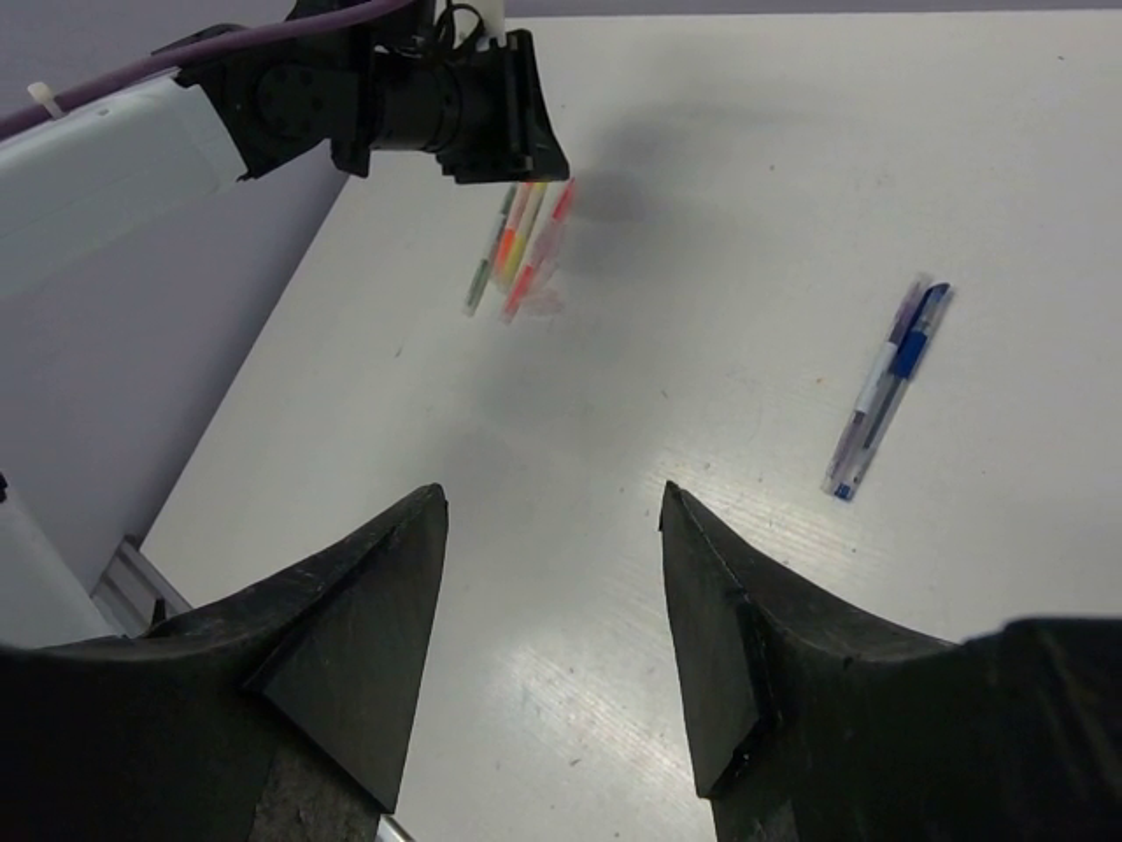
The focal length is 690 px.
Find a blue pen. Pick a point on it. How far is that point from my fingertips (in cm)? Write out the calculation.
Where the fingertips would meet: at (549, 503), depth ≈ 14.9 cm
Blue pen: at (930, 314), depth ≈ 42.9 cm
Forward = object depth − fingertip depth = 42.9 − 14.9 = 28.0 cm
Right of the fingertips ≈ 22.8 cm
Down from the fingertips ≈ -8.3 cm
Total distance = √(forward² + right² + down²) = √(28.0² + 22.8² + (-8.3)²) = 37.1 cm
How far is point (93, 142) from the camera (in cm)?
31.5
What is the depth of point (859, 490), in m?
0.42
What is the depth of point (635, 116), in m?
0.61
